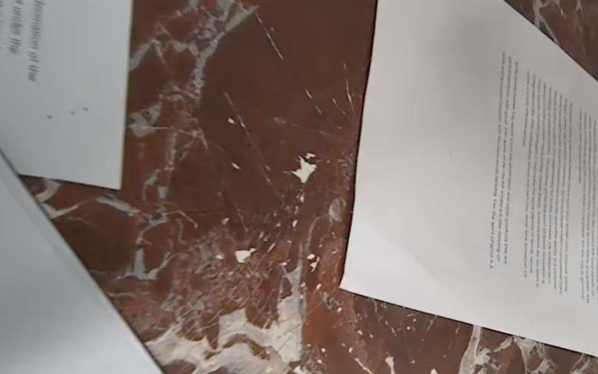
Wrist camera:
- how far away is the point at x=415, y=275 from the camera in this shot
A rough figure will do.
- It's roughly 0.26 m from the lens.
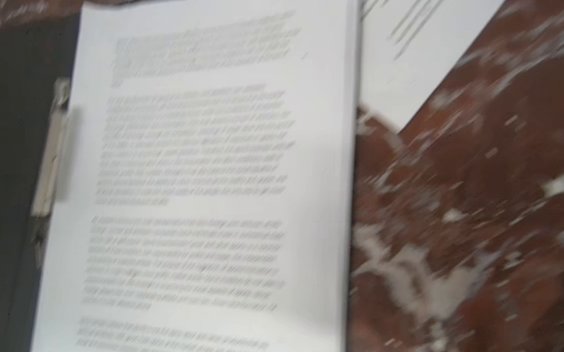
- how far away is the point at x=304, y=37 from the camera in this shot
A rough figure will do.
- It's roughly 0.22 m from the lens.
